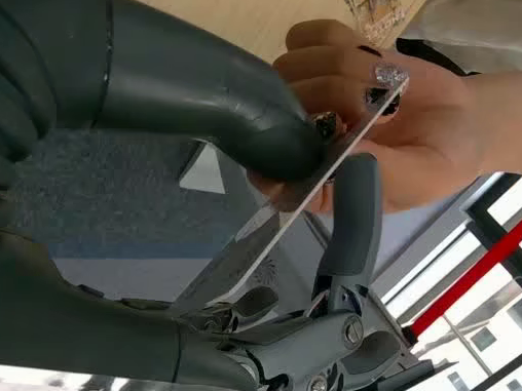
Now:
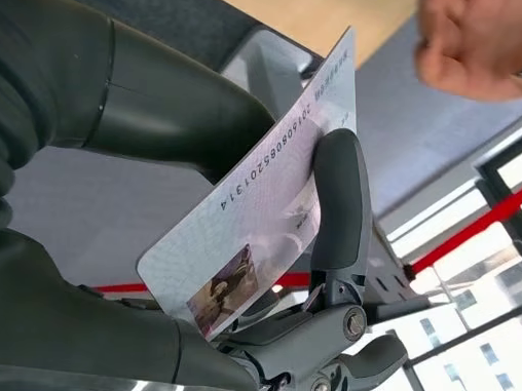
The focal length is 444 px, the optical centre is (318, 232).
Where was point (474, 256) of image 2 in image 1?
[481, 295]
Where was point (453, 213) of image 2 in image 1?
[449, 261]
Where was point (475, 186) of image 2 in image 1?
[466, 229]
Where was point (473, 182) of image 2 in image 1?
[464, 225]
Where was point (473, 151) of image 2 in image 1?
[459, 195]
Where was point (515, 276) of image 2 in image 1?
out of view
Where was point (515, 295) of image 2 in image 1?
out of view
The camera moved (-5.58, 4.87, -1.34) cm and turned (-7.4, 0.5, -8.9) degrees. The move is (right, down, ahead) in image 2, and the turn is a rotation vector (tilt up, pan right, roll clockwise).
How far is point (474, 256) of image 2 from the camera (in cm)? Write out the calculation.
Same point in image 1: (481, 295)
Lens distortion: small
With the camera's turn undone = (481, 295) rotated by (7.4, -0.5, 8.9) degrees = (467, 261)
Shift in x = 467 - 474 = -7 px, too small to triangulate
Estimated depth ≈ 361.0 cm
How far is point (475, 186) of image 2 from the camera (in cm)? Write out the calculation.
Same point in image 1: (466, 229)
Lens distortion: small
With the camera's turn undone = (466, 229) rotated by (7.4, -0.5, 8.9) degrees = (466, 194)
Shift in x = 466 - 475 = -9 px, too small to triangulate
Estimated depth ≈ 353.5 cm
